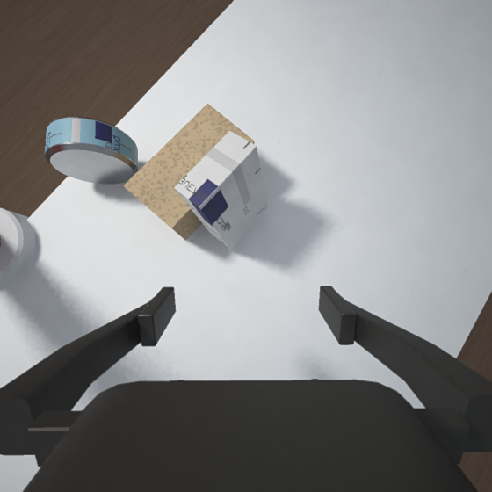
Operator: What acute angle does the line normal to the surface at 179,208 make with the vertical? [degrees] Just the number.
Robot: 0
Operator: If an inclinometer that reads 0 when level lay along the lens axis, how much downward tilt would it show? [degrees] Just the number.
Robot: 80
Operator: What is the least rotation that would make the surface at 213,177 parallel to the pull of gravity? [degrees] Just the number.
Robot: 74
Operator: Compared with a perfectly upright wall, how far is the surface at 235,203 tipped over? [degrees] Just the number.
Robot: 16
